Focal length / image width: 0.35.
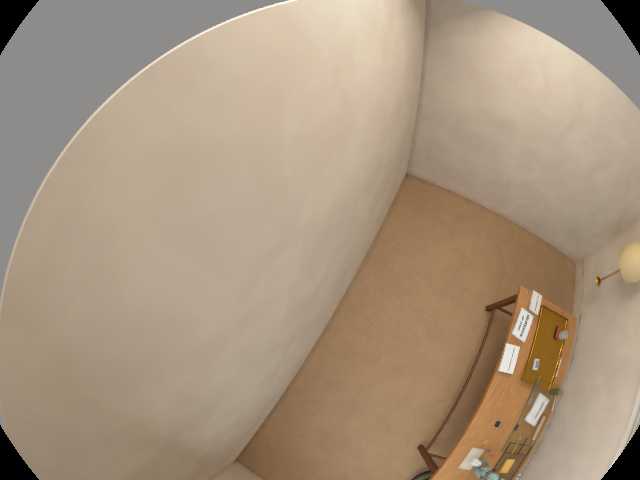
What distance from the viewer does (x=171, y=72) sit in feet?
0.72

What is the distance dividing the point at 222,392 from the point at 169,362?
1.635 feet

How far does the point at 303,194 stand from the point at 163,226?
0.50 m

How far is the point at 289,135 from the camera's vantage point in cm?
55.5

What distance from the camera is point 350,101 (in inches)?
29.49

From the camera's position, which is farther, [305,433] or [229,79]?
[305,433]

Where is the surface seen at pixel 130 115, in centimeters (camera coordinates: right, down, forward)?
(-27.6, -18.1, 20.3)

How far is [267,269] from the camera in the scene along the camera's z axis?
75.4cm

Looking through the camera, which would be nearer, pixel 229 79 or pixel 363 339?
pixel 229 79

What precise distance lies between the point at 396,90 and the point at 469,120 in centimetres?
127.8

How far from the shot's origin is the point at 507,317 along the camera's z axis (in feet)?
6.26

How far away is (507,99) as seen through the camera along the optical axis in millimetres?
1276

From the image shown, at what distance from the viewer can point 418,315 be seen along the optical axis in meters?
2.18

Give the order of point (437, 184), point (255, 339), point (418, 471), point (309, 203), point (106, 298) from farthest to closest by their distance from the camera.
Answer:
point (437, 184)
point (418, 471)
point (255, 339)
point (309, 203)
point (106, 298)

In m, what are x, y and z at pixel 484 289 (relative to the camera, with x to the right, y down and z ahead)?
(1.982, 0.596, 2.129)

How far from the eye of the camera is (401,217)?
2731mm

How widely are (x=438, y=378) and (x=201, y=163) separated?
104.19 inches

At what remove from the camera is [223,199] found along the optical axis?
0.46 metres

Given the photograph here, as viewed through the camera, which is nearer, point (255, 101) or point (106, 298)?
point (106, 298)

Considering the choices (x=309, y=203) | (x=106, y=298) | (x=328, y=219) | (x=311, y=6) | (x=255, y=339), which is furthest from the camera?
(x=328, y=219)

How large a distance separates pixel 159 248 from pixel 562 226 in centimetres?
391.9

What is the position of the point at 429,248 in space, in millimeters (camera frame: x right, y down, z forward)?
(1333, 103, 2488)

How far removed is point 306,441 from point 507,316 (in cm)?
274.4
